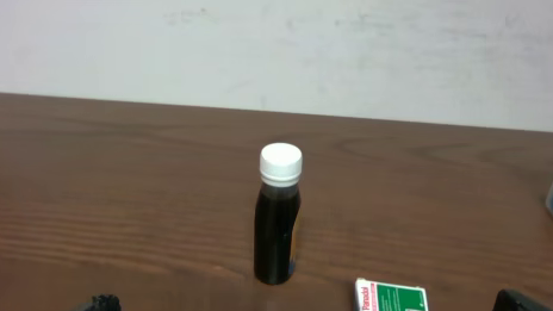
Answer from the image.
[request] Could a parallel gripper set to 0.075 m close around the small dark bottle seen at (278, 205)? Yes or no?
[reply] yes
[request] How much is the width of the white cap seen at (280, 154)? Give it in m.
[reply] 0.028
